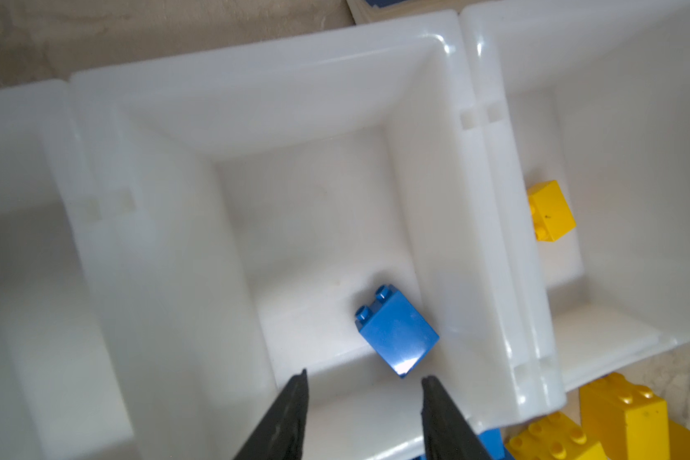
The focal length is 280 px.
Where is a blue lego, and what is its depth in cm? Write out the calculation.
Position in the image: (392, 324)
Opposite edges: (374, 348), (416, 309)
Size in the image = √((416 - 374)² + (348 - 309)²) = 57 px
True size ≈ 3.1 cm
Depth = focal length × true size / size in the image = 280 × 3.1 / 57 = 15.2 cm
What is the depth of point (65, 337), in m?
0.147
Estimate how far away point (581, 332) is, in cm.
17.3
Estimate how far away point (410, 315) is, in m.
0.159
